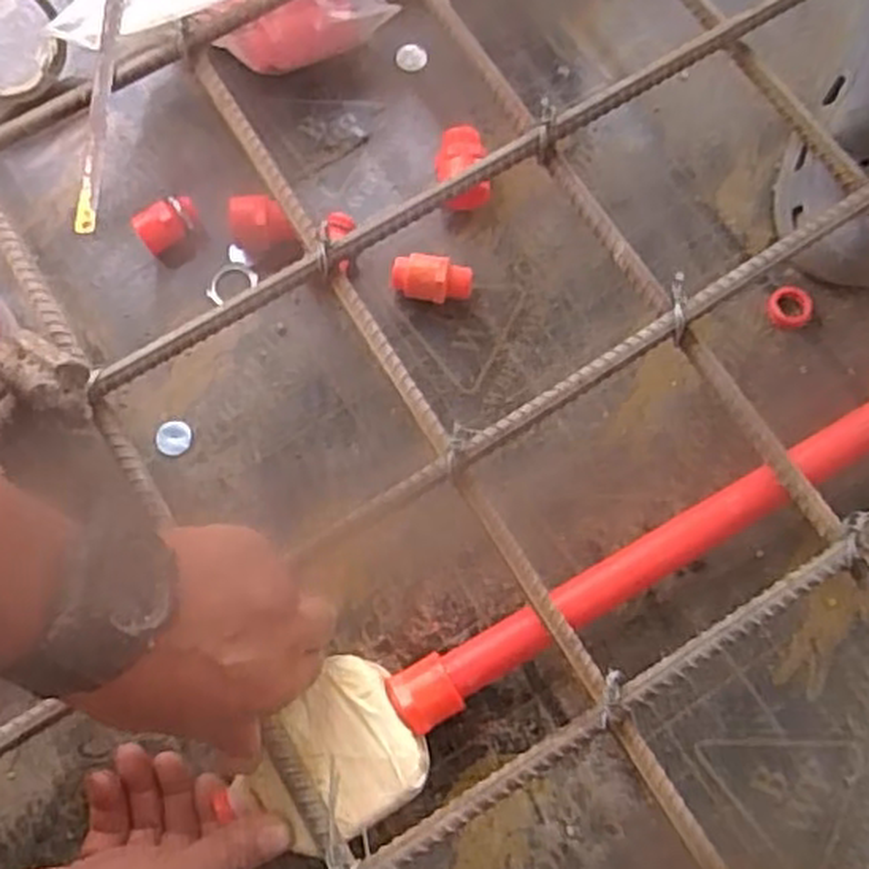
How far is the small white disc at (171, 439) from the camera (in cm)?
54.7
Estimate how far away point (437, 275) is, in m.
0.55
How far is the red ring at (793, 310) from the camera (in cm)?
56.0
